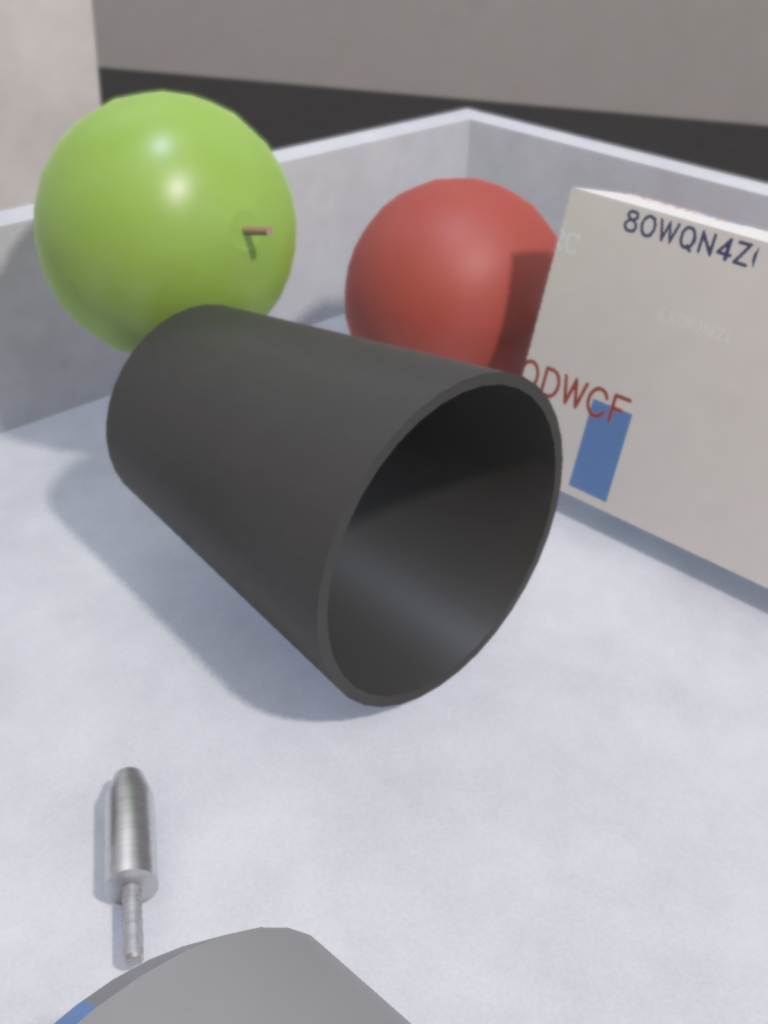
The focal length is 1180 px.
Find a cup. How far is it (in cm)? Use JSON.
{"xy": [297, 464], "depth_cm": 26.1}
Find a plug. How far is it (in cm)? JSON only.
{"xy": [130, 854], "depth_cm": 24.1}
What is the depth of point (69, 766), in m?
0.277
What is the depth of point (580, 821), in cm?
26.8
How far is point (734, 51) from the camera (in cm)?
336.9
